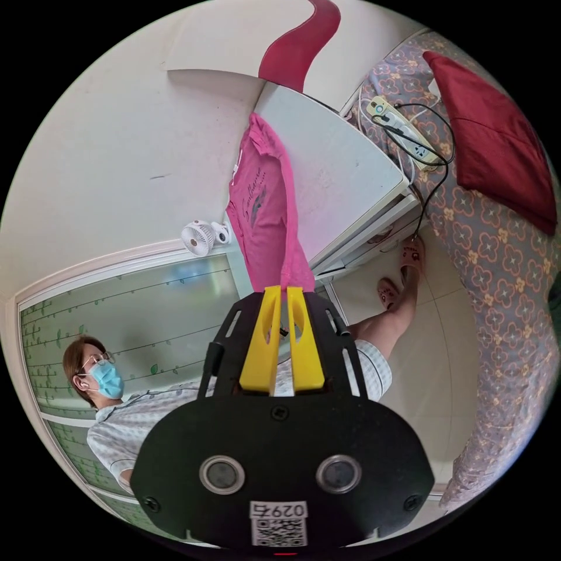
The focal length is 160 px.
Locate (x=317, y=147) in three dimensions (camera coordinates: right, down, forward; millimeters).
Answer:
(68, -264, 243)

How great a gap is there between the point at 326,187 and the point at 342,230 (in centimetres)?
8.7

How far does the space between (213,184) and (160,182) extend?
0.846ft

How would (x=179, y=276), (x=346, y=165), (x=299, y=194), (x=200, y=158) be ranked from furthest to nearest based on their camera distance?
(x=179, y=276), (x=200, y=158), (x=299, y=194), (x=346, y=165)

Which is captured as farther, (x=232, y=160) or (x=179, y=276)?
(x=179, y=276)

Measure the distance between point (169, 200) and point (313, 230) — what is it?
77.2 centimetres

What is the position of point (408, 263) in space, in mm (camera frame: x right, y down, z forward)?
(670, -110, 703)

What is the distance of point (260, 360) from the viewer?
0.07 meters

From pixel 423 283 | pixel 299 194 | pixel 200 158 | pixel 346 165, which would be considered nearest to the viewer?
pixel 346 165

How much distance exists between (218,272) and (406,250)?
1191 millimetres

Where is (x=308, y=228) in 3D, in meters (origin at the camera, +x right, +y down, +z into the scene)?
(0.054, -0.117, 0.327)

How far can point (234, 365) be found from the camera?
65 millimetres

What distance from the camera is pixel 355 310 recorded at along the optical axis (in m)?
1.18

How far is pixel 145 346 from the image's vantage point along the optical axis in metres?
0.74

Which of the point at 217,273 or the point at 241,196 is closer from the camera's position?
the point at 241,196

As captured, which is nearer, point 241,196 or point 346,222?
point 346,222

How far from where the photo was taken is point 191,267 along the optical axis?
3.379ft

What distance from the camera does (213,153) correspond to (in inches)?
20.46

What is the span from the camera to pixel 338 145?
0.681ft

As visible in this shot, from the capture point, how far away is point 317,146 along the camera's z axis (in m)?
0.24

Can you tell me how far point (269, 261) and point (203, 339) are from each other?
73.1 cm

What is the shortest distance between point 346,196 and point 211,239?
0.79 m

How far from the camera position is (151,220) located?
2.211 feet
